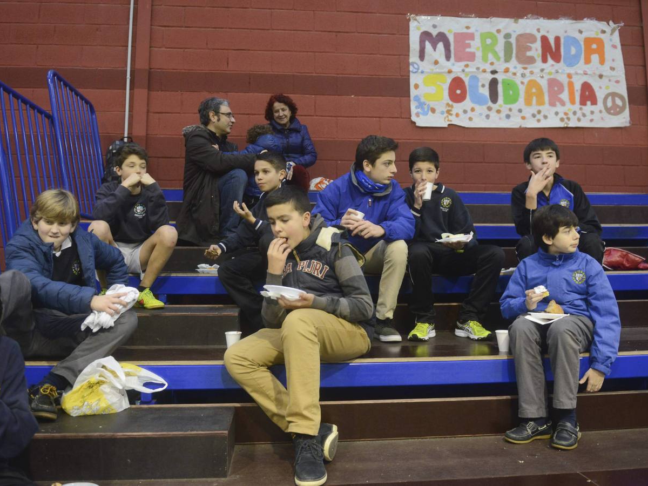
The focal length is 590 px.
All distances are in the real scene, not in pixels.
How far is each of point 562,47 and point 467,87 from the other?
1.01 meters

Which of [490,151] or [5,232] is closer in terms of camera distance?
[5,232]

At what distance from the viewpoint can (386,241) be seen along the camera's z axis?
125 inches

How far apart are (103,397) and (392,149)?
1945 millimetres

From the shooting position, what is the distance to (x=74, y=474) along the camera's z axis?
2056 mm

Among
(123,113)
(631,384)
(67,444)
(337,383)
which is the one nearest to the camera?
(67,444)

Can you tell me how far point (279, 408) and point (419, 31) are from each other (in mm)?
4275

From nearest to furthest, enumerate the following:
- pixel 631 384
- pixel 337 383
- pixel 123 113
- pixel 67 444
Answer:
1. pixel 67 444
2. pixel 337 383
3. pixel 631 384
4. pixel 123 113

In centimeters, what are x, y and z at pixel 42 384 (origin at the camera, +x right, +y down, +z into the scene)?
(-108, 54, 227)

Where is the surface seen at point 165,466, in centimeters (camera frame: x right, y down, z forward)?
(-56, 79, 209)

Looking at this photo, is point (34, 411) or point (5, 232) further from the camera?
point (5, 232)

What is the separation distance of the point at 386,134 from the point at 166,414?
381cm

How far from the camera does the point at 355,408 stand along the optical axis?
2480 mm

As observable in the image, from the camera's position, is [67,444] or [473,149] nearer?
[67,444]

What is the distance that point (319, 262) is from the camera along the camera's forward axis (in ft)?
8.32

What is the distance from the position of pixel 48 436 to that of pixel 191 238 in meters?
1.91

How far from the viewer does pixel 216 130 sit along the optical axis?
13.7 ft

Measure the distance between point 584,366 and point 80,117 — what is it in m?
3.93

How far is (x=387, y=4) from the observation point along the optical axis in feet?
18.2

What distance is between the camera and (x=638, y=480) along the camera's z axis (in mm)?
2086

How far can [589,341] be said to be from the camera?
2.60 meters

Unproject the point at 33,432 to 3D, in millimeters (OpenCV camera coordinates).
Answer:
(-845, 550, 1711)

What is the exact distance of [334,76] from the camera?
5.46m
